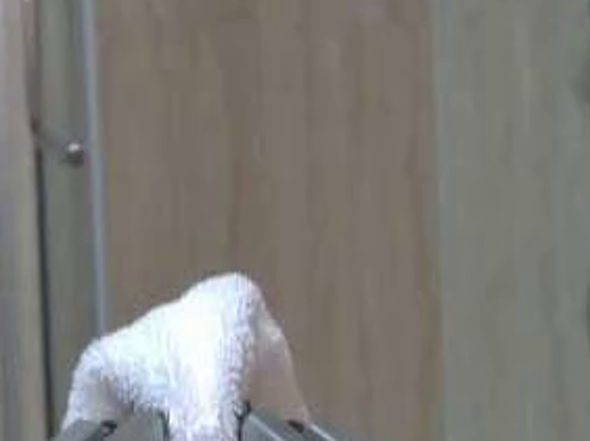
Is the towel near (187,379) farther from the camera than the surface at (475,55), or is it the other way around? the surface at (475,55)
Estimate the distance between the camera and the surface at (365,207). Answer in meters. 1.31m
Order the surface at (459,7) and the surface at (147,212) by distance to the camera: which is closest? the surface at (147,212)
What distance separates the surface at (275,143) from the camera, in meters? 1.22m
Work out how far the surface at (356,337) is from the camera's viewpoint. Answer in meters. 1.31m
